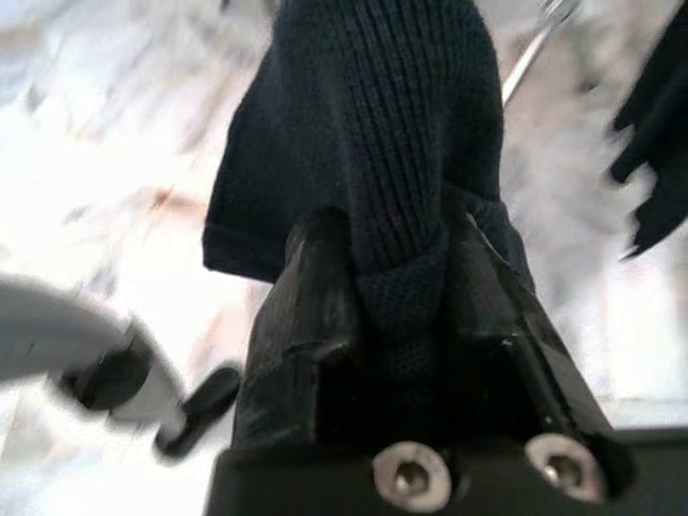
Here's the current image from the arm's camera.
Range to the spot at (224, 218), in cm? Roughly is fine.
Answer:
12 cm.
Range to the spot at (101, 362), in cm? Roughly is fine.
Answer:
41 cm.
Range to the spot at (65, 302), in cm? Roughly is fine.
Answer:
38 cm.
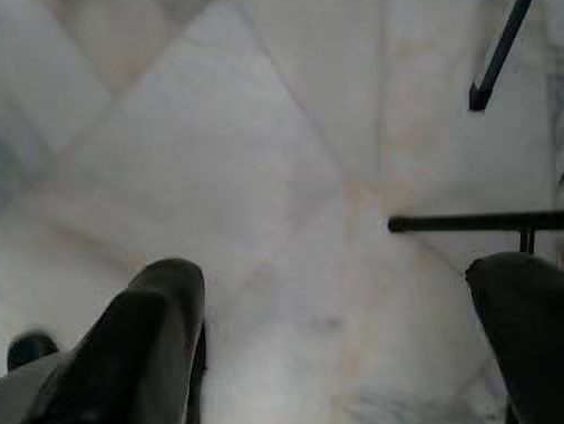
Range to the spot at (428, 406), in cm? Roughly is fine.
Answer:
62 cm.
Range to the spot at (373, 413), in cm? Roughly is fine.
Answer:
61 cm.
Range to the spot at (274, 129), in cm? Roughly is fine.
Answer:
63 cm.
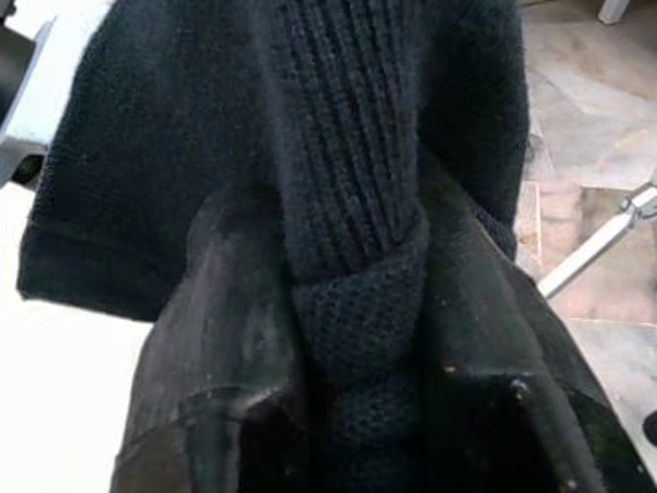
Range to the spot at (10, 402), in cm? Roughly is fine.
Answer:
88 cm.
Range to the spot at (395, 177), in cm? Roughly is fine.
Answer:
6 cm.
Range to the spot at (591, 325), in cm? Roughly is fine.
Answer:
104 cm.
